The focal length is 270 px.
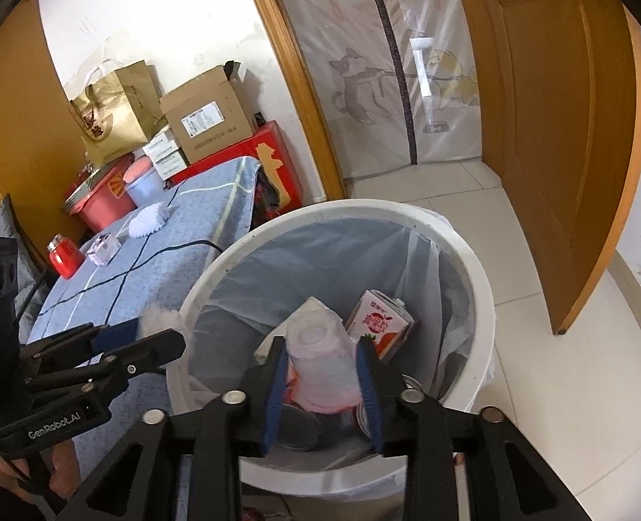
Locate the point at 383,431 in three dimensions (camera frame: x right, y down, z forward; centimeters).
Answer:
(1.7, 4.5, 6.0)

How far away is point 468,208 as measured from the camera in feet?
3.237

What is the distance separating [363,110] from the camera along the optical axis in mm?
1113

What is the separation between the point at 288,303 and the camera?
298 millimetres

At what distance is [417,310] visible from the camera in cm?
23.3

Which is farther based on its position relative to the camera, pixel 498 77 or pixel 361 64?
pixel 361 64

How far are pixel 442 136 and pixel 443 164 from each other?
15.8 centimetres

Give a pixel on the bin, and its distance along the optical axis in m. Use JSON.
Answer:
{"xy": [477, 263], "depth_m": 0.160}

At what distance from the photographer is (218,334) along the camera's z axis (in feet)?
0.771

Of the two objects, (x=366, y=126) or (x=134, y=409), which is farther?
(x=366, y=126)

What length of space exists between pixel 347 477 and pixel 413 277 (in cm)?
17.5

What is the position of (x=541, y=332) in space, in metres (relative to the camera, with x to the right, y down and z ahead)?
(0.609, 0.186, 0.544)

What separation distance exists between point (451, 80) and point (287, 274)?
127.4 cm

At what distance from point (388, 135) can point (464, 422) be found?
134.7 cm

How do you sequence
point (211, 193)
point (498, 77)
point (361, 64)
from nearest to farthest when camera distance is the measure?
point (211, 193) < point (498, 77) < point (361, 64)

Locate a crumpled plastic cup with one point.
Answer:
(322,355)

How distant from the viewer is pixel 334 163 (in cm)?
103.5

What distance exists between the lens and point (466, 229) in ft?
2.982

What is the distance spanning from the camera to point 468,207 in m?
0.993
